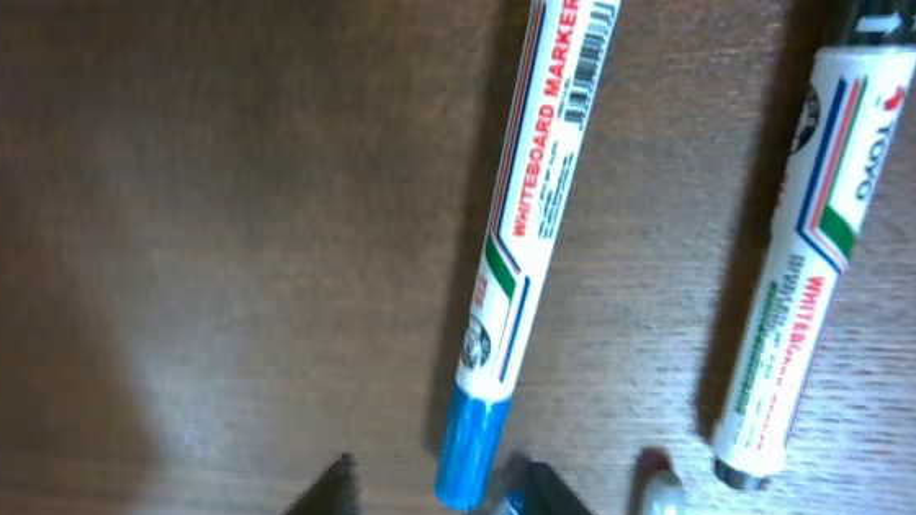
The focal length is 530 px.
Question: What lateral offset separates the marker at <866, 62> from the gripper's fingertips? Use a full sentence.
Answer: Lining my fingers up with the marker at <866, 62> takes a sideways move of 74 mm right.

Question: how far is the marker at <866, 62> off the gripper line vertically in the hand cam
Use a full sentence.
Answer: In the wrist camera image, the vertical offset of the marker at <866, 62> from the gripper's pointing line is 69 mm up.

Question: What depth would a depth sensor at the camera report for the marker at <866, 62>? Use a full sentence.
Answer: The camera sees the marker at <866, 62> at a depth of 91 mm.

